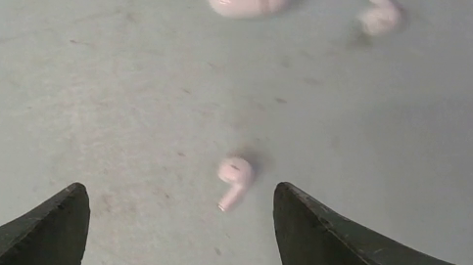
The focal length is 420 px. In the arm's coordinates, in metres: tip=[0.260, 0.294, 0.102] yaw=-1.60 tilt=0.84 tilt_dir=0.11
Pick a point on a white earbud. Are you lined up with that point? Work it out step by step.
White earbud: pixel (236, 169)
Where the gripper would land if lowered straight down: (206, 163)
Gap right in the image ≈ 0.017 m
Gap up in the image ≈ -0.003 m
Image right, in the arm's axes = (cos(yaw), sin(yaw)) = (cos(-1.60), sin(-1.60)) = (-0.029, -1.000)
Image up, in the arm's axes = (-sin(yaw), cos(yaw)) = (1.000, -0.029)
Move = gap right × image right + gap up × image up = 0.017 × (-0.029, -1.000) + (-0.003) × (1.000, -0.029) = (-0.003, -0.017) m
New position = tip + move = (0.260, 0.294) + (-0.003, -0.017) = (0.257, 0.277) m
Length of the move = √((-0.003)² + (-0.017)²) = 0.017 m
Lined up (within 0.02 m)? 0.017 < 0.02, so yes
